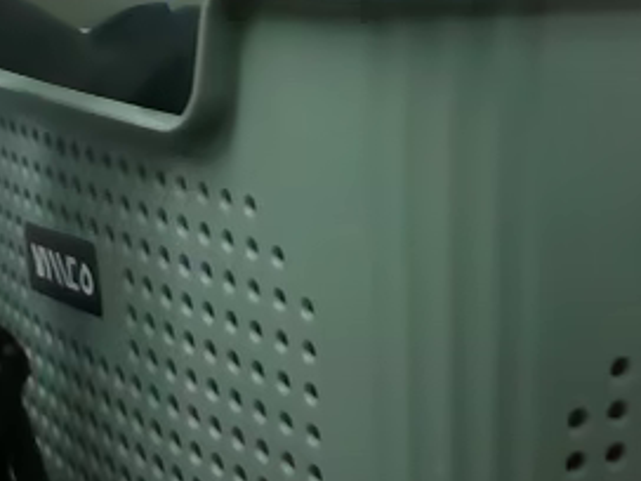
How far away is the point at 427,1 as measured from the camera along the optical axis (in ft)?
0.90

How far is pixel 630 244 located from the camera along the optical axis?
30.0 cm

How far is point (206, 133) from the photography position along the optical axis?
336 mm

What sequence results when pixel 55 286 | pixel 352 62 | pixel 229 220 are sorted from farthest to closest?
pixel 55 286, pixel 229 220, pixel 352 62

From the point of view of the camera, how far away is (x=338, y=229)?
0.31 metres

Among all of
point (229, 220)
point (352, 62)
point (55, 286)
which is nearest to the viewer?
point (352, 62)

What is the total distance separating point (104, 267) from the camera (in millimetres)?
401

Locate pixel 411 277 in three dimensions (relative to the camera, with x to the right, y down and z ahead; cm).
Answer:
(1.9, 0.8, 29.8)

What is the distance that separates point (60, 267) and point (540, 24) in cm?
20.4

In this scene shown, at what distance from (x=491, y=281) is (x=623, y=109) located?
44 millimetres

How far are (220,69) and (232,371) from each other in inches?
3.06

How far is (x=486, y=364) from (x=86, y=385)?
0.552 ft

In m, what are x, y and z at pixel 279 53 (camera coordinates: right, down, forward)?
(-0.009, -0.040, 0.308)

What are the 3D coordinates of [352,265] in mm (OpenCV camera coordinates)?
(7, 5, 307)

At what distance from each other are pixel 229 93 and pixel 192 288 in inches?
2.33

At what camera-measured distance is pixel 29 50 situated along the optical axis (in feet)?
1.56

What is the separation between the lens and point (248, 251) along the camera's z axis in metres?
0.34

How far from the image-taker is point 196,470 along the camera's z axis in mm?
378

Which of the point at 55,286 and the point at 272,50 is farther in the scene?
the point at 55,286

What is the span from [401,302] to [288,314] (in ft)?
0.12

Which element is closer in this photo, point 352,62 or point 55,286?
point 352,62

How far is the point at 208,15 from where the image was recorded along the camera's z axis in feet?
1.03

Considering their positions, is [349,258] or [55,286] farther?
[55,286]
